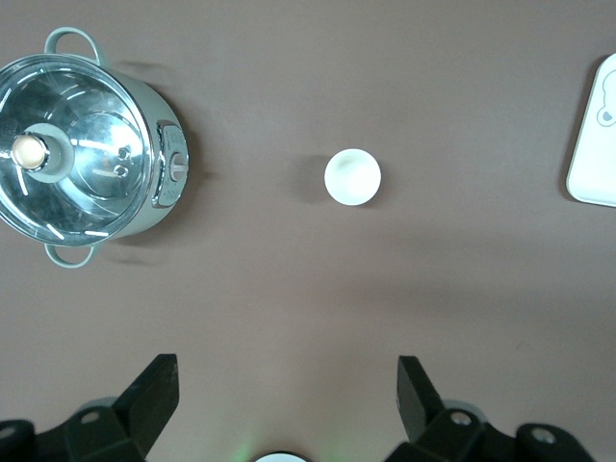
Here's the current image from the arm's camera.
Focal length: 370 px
Depth to the point at 57,104, please. Answer in a sentence.
Answer:
The point at 57,104 sits about 19.8 in away.
What distance separates the point at 33,397 from the camera? Answer in a sentence.
Answer:
It's 26.7 in away.
Find the depth of the point at 219,401. Tell me briefly.
Answer:
Looks like 26.2 in.
What depth would a depth sensor at the camera report for the point at 431,144? Tell me briefly.
Answer:
About 22.9 in.
What is the depth value of the point at 346,239? Answer in a sentence.
Answer:
That's 24.0 in.
